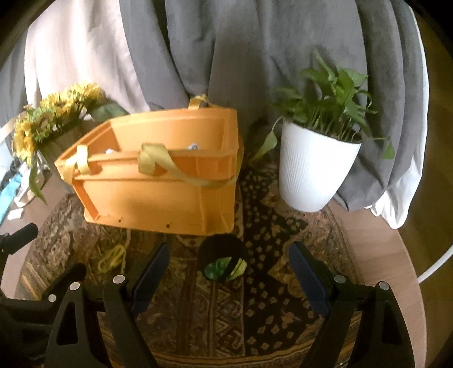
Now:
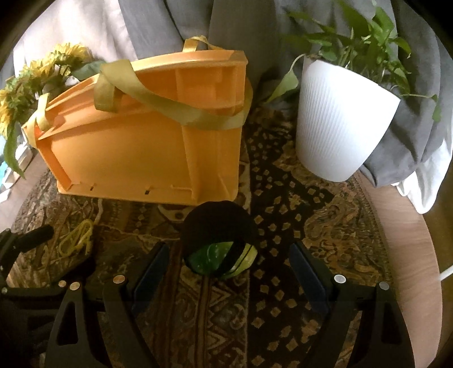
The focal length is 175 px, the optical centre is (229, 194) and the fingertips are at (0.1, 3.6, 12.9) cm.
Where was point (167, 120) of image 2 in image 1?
[188, 183]
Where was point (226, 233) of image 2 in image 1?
[227, 253]
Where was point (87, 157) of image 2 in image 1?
[118, 198]
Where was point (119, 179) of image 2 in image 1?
[145, 216]
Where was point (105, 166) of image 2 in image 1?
[133, 206]
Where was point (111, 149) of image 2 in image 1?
[140, 195]
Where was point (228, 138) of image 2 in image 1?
[227, 189]
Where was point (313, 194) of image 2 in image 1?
[291, 223]
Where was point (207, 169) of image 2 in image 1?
[213, 212]
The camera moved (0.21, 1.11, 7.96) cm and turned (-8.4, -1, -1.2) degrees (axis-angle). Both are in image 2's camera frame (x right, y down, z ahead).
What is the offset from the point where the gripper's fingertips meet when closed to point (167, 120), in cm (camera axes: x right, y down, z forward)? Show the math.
Same point in image 1: (188, 183)
Lens distortion: too large to triangulate
Depth by eye ≈ 11.5 cm
Right of the camera ≈ -4.6 cm
Down from the camera ≈ -5.4 cm
From the fingertips = (right, down, depth) - fingertips = (-4.6, -5.4, 11.5) - (0.1, 3.6, 12.9) = (-4.7, -9.0, -1.4) cm
Between the fingers? no
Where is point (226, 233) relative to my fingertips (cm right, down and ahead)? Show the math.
Same point in image 1: (227, 253)
Lens distortion: small
With the camera's turn undone = (227, 253) rotated by (8.4, 1, 1.2) degrees = (229, 226)
Parallax in y = 226 - 233 = -7 px, too small to triangulate
Depth by eye ≈ 11.0 cm
Right of the camera = (x - centre x) · depth / focal length = (226 - 229) · 11.0 / 175 = -0.2 cm
Down from the camera = (y - centre y) · depth / focal length = (233 - 194) · 11.0 / 175 = 2.5 cm
From the fingertips = (right, down, depth) - fingertips = (-0.2, 2.5, 11.0) - (0.1, 3.6, 12.9) = (-0.3, -1.1, -1.9) cm
Between the fingers? maybe
